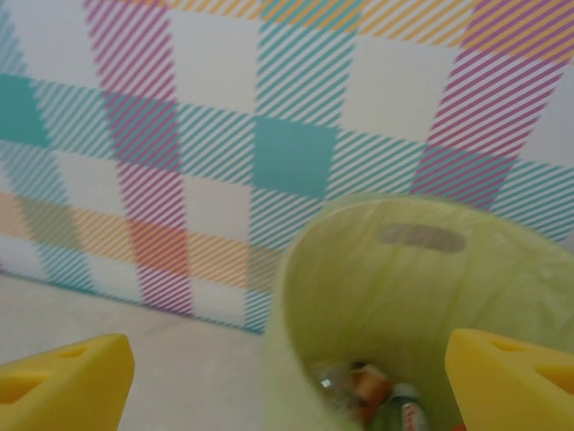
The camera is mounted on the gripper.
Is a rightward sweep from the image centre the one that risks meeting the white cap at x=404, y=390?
yes
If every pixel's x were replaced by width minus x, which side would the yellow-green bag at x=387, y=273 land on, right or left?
left
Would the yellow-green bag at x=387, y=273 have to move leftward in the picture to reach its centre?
yes
